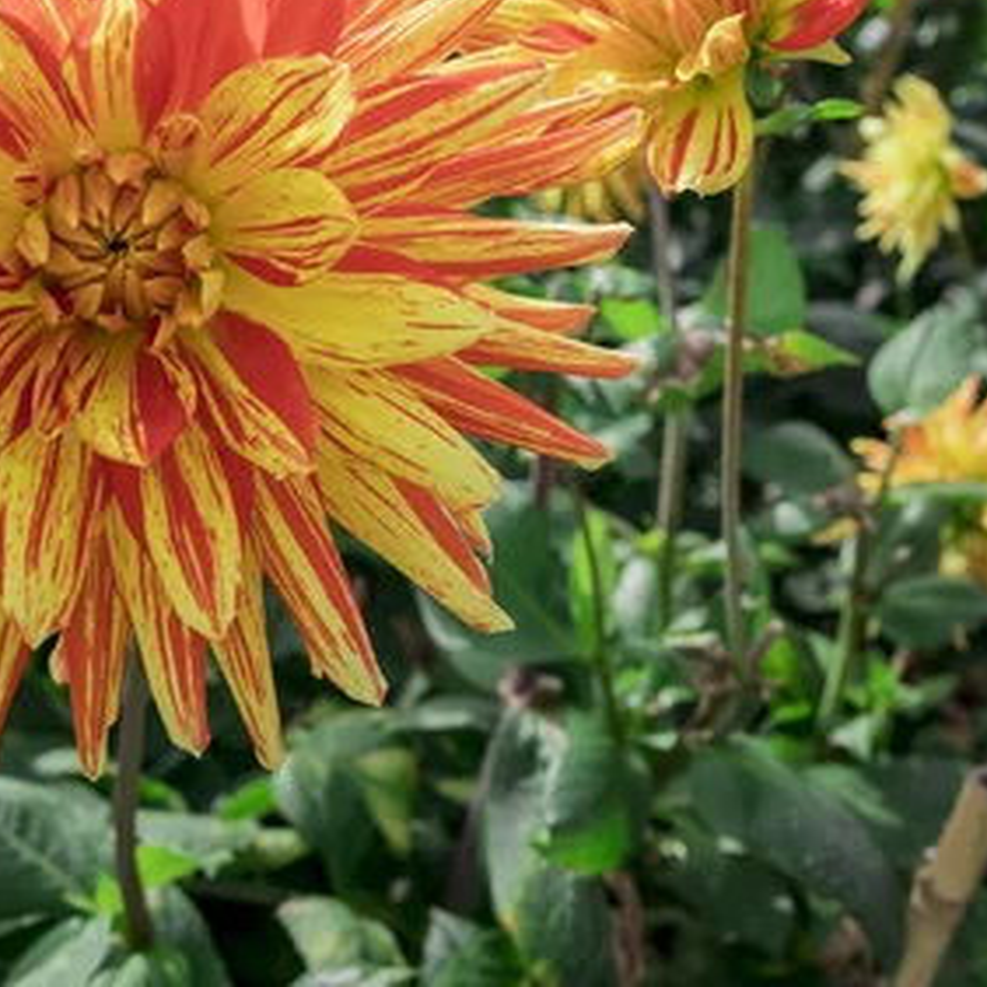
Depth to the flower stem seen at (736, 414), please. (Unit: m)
It's about 0.409 metres away.

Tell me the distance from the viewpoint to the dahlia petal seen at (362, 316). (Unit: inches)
I'd say 13.2 inches.

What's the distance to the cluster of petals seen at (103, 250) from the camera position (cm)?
34.6 centimetres from the camera.

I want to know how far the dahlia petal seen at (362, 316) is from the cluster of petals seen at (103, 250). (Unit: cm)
I get 4.9 centimetres.

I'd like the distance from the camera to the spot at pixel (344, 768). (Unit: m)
Maybe 0.517 metres.

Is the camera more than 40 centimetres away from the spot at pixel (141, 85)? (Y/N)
N

